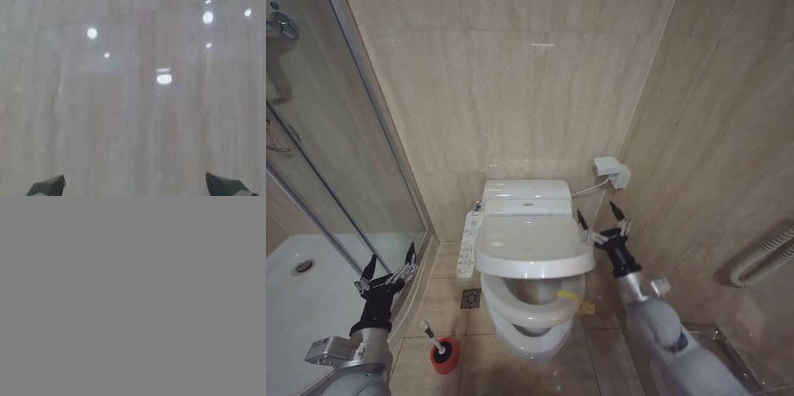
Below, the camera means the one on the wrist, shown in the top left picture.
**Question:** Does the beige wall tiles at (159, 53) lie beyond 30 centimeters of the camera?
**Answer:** Yes

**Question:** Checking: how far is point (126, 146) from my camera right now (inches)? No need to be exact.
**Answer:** Point (126, 146) sits 27 inches from the camera.

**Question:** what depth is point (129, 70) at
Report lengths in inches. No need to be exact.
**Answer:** Measured from the camera, point (129, 70) is 28 inches away.

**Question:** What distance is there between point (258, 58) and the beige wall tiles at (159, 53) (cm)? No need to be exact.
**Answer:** The vector from point (258, 58) to the beige wall tiles at (159, 53) has a length of 22 centimeters.

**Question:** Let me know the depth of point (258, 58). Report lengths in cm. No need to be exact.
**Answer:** The distance from the camera to point (258, 58) is 64 centimeters.

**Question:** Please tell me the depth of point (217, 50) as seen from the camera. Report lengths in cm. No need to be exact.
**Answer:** In camera coordinates, point (217, 50) has a depth of 67 centimeters.

